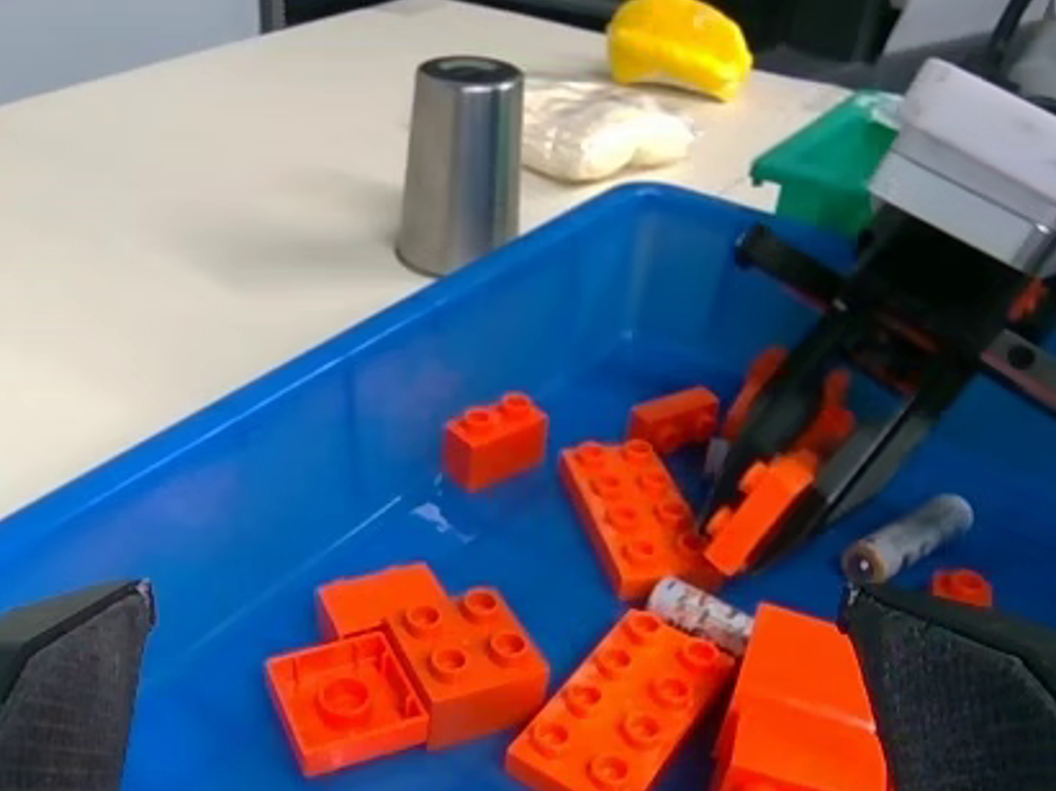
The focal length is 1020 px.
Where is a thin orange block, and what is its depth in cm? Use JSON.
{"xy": [494, 443], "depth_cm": 30.9}
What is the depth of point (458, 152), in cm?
41.6
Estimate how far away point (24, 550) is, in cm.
20.9
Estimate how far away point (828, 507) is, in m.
0.277
